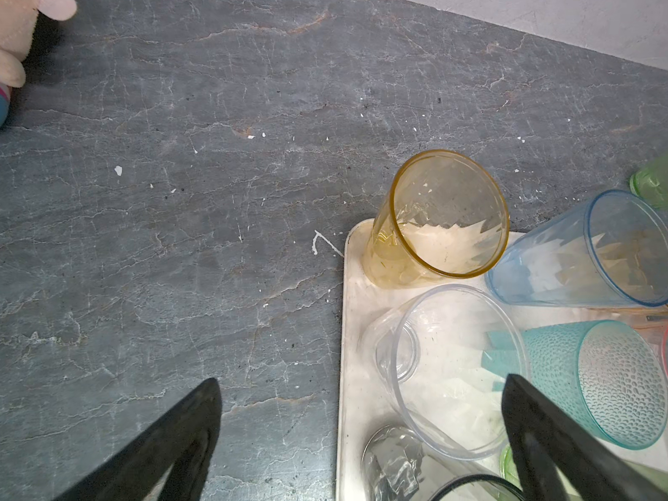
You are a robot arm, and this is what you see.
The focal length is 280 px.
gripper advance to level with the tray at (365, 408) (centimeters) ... 11
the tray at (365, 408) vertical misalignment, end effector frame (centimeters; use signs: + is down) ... 17
